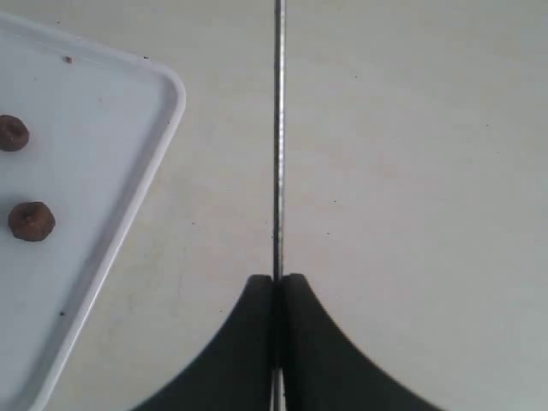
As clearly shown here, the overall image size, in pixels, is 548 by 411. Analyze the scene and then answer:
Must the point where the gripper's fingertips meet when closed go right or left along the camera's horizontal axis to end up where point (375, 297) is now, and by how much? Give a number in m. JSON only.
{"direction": "right", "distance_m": 0.065}

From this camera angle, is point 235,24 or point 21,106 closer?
point 21,106

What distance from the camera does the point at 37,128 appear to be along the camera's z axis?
0.980 feet

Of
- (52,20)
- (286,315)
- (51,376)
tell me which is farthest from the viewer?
(52,20)

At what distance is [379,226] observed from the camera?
0.946 ft

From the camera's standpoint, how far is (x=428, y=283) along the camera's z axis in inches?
10.96

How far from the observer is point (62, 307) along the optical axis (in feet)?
0.871

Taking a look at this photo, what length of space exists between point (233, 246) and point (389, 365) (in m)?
0.122

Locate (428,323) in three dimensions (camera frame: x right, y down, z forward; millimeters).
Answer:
(99, 86, 271)

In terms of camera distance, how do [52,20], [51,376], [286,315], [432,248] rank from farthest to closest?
[52,20] > [432,248] > [51,376] > [286,315]

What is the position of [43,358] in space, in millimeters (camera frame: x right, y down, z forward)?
(-138, 103, 256)

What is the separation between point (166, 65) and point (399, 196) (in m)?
0.196

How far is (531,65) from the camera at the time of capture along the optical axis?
13.03 inches

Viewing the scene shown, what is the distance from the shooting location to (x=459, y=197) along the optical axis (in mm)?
297

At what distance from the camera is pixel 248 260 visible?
27.9 centimetres

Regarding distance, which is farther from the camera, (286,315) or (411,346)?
(411,346)

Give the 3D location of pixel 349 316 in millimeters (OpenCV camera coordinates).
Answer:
(49, 82, 270)

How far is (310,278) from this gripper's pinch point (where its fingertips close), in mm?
160

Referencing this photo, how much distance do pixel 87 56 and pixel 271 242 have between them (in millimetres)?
194

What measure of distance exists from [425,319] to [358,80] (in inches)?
6.96

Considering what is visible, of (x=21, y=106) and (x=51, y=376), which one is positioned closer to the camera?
(x=51, y=376)

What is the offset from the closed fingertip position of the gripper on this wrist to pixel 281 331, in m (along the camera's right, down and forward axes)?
(0.001, 0.003, -0.013)

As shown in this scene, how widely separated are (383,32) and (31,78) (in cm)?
26.7

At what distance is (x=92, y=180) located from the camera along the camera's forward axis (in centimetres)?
29.0

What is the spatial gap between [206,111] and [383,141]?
13.0 cm

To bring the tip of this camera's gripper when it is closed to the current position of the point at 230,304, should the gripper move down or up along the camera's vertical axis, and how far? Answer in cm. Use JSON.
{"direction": "down", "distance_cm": 4.1}

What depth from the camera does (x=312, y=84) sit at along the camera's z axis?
0.319 metres
